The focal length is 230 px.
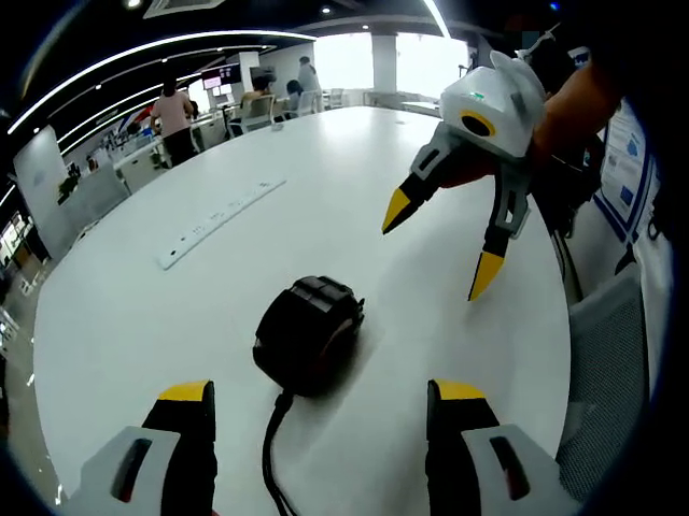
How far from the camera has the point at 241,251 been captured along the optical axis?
305 millimetres

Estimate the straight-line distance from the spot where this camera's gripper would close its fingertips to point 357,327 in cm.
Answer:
8.8

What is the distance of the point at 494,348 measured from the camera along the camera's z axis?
187 mm

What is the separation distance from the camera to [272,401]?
172 millimetres

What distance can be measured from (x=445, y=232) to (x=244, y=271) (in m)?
0.29

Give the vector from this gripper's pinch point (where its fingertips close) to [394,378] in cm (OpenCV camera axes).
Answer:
(5.3, 3.6, 6.5)

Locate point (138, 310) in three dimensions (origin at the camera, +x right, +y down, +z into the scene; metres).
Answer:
(-0.275, 0.055, 0.237)

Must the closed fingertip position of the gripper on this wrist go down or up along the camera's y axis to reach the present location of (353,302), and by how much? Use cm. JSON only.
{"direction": "up", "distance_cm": 3.6}

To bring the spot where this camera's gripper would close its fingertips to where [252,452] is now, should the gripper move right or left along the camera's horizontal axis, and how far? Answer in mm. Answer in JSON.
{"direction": "left", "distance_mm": 69}

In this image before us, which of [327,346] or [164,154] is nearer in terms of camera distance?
[327,346]

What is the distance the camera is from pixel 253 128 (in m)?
2.52

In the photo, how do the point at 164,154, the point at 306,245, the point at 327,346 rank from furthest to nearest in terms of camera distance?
the point at 164,154 > the point at 306,245 > the point at 327,346

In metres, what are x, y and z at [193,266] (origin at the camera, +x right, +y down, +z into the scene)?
(-0.200, -0.008, 0.290)

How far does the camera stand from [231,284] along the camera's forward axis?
26.4 cm

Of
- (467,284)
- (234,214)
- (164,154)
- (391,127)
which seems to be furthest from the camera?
(164,154)

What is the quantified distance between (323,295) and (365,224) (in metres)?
0.21

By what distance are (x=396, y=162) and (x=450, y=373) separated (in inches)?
19.99

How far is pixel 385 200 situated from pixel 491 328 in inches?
10.70

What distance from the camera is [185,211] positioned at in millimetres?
409

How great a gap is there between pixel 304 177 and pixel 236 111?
3.10 meters

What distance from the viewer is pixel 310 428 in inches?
6.11

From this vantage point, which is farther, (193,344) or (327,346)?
(193,344)

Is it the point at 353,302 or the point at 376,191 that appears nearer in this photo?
the point at 353,302

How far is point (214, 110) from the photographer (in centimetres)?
264.7

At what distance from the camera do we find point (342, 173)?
0.47m

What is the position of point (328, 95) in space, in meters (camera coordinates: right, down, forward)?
(-0.049, -4.382, 4.413)

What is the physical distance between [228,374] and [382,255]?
226 mm
